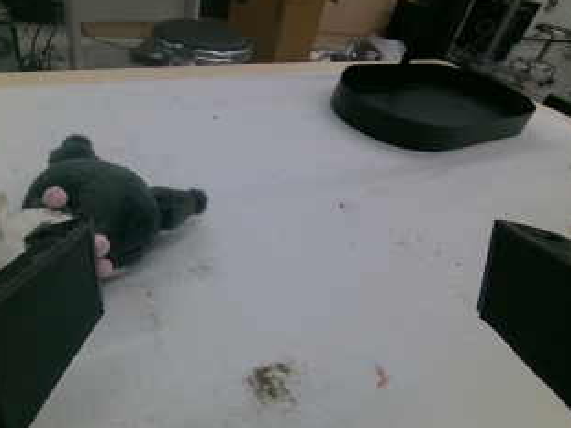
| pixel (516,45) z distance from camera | 321.1 centimetres |
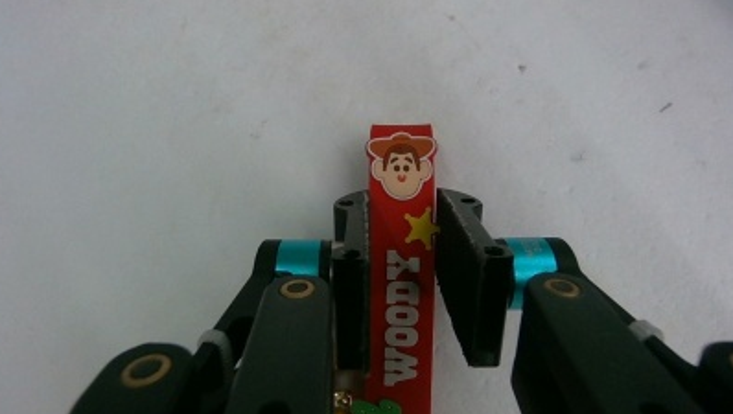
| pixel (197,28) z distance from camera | 12.6 centimetres |
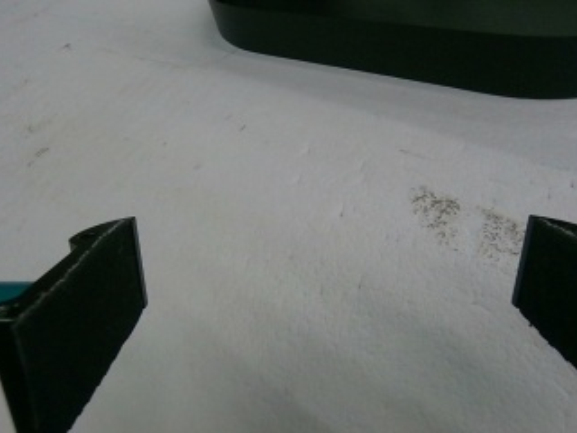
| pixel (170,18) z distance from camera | 31.6 centimetres |
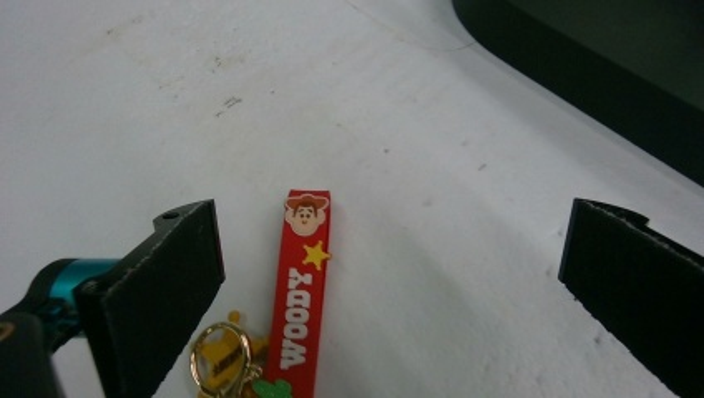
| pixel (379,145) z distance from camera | 17.0 centimetres |
